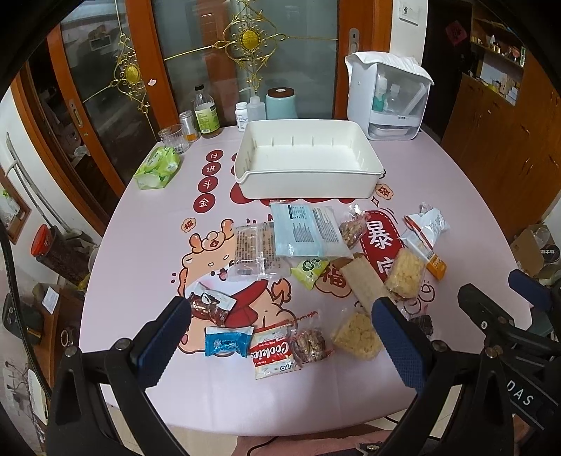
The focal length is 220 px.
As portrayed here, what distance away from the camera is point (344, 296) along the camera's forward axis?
1.131ft

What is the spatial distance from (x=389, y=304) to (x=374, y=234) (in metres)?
0.351

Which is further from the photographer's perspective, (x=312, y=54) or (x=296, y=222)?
(x=312, y=54)

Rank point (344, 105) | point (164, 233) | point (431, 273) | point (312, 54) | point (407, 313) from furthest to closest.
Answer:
1. point (344, 105)
2. point (312, 54)
3. point (164, 233)
4. point (431, 273)
5. point (407, 313)

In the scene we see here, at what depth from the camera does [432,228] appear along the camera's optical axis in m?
0.366

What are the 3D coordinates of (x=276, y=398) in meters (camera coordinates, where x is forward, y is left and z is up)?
(0.256, 0.004, -0.238)

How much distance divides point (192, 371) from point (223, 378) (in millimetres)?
55

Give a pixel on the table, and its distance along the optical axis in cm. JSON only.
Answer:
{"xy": [147, 225], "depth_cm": 46.3}

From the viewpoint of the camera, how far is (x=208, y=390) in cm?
26.3

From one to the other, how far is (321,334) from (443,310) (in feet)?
0.828

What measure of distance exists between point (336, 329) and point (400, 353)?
26.3 centimetres

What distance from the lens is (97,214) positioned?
994mm

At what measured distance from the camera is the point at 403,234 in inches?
15.73

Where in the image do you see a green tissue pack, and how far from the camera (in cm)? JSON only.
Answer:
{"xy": [158, 168], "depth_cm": 53.2}

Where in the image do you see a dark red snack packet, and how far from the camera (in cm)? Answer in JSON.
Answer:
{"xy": [210, 305], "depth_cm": 33.1}

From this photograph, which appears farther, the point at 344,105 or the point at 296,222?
the point at 344,105

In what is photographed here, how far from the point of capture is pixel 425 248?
0.362m

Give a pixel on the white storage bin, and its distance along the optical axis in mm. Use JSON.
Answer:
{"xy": [305, 133], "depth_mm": 573}

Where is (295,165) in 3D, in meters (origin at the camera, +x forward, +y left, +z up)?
(0.550, -0.045, 0.193)

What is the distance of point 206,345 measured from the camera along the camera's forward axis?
0.982 ft

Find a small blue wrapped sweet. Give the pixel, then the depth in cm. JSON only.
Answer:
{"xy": [228, 342], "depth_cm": 28.9}

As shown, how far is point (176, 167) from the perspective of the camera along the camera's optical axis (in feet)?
1.859
